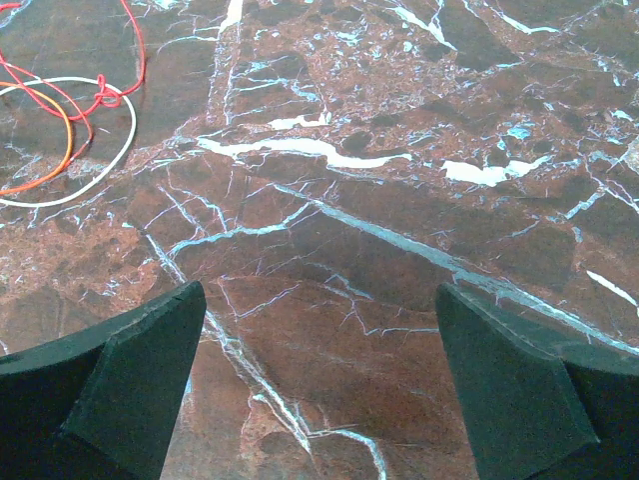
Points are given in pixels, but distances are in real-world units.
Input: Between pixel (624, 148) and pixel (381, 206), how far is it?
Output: 13.3 centimeters
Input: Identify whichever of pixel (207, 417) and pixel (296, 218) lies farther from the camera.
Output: Pixel (296, 218)
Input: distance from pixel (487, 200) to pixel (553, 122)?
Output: 6.4 centimeters
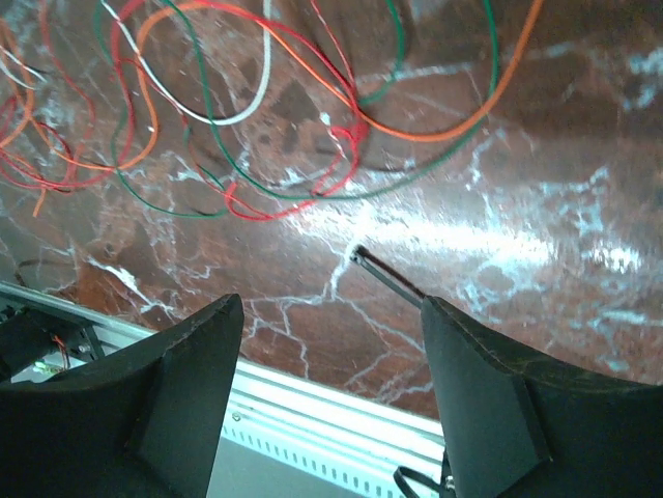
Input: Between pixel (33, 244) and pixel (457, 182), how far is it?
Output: 46.3 centimeters
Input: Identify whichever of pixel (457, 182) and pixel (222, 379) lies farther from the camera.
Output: Pixel (457, 182)
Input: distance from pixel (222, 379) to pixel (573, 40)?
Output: 18.6 centimeters
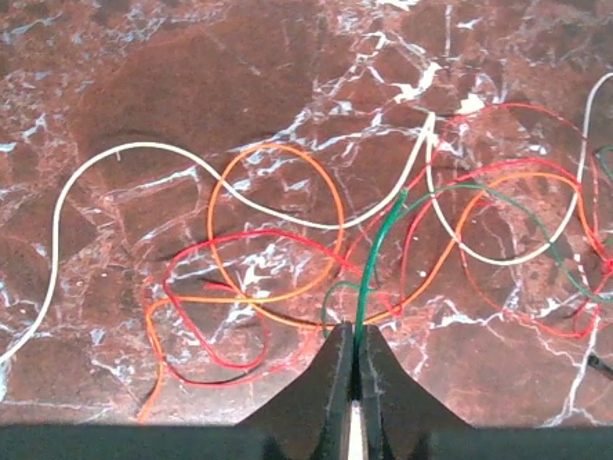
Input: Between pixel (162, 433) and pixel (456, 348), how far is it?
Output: 35.9 centimeters
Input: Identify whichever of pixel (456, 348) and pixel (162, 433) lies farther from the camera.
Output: Pixel (456, 348)
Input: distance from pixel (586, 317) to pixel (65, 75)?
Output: 39.2 centimeters
